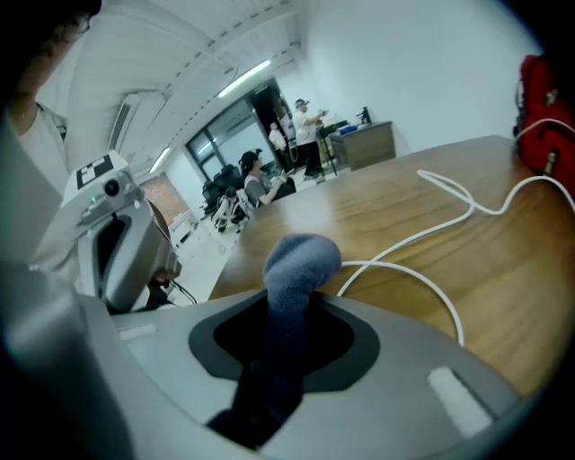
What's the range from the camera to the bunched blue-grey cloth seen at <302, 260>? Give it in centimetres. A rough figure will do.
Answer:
10 centimetres
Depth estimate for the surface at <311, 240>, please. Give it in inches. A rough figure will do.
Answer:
4 inches
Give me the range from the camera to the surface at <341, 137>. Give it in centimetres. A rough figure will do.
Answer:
107 centimetres
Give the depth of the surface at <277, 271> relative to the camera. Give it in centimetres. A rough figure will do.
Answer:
9 centimetres
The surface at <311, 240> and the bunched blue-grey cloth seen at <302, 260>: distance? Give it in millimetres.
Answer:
20 millimetres
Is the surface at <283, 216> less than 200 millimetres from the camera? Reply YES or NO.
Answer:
NO
